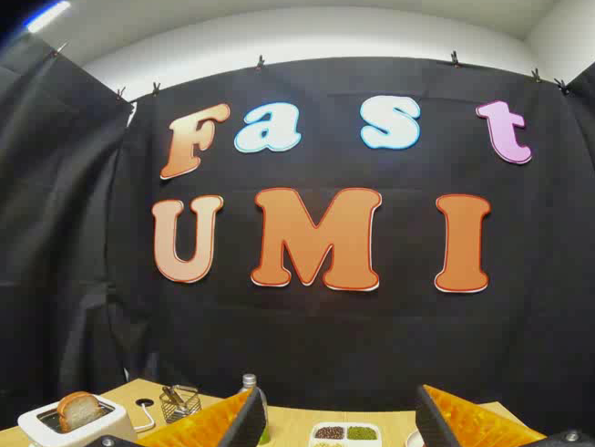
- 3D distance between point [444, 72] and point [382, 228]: 746 millimetres
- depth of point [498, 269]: 683 millimetres
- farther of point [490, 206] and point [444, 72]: Point [444, 72]
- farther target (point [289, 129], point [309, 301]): Point [289, 129]
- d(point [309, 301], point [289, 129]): 629 millimetres
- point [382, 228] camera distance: 790 millimetres
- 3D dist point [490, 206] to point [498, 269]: 211 millimetres
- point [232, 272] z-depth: 890 millimetres
